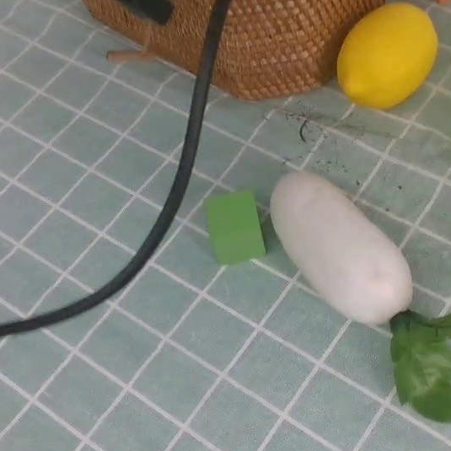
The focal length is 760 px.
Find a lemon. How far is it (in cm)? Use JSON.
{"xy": [388, 54], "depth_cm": 54.6}
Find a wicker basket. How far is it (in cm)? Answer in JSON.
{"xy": [297, 9], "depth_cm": 53.6}
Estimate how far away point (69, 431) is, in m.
0.49
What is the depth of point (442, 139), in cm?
56.7
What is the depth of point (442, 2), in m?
0.65
